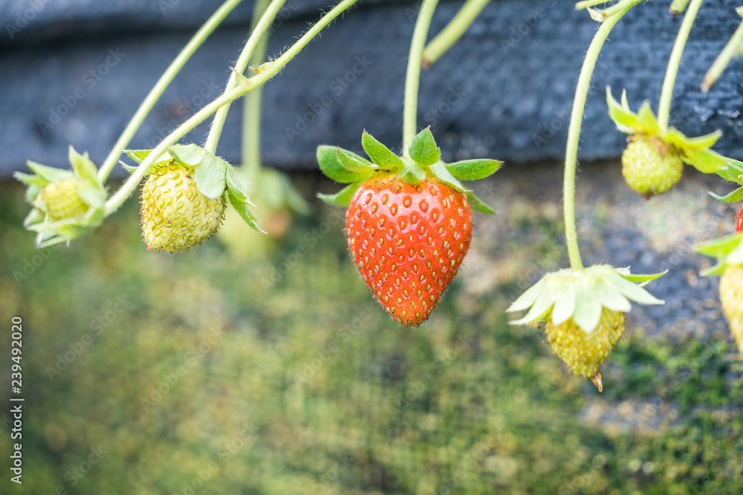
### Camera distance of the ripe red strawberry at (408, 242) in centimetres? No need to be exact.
20cm

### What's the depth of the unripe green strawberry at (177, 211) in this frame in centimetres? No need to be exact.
19cm

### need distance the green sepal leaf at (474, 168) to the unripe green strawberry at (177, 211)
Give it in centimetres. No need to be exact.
7cm

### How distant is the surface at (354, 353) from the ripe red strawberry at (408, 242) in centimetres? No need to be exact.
11cm

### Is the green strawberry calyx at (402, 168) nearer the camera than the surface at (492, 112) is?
Yes

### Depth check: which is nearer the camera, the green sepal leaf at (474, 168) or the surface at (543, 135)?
The green sepal leaf at (474, 168)

